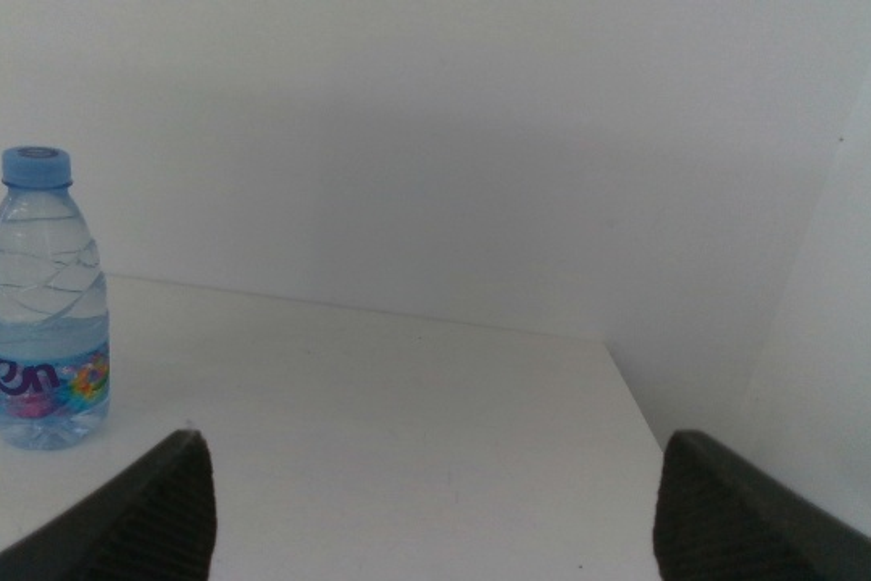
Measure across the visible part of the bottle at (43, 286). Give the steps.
Physical span ~ 16.5 cm
Edge pixels: (43, 147), (43, 447)
Span in the image = 447 - 147 = 300 px
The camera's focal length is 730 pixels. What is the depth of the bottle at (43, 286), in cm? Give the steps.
Distance = focal length * physical span / span in the image = 730 * 16.5 / 300 = 40.1 cm
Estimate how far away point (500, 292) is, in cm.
65.4
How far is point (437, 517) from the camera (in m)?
0.42
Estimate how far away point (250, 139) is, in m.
0.60
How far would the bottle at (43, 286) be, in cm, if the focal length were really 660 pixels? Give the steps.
Distance = focal length * physical span / span in the image = 660 * 16.5 / 300 = 36.3 cm
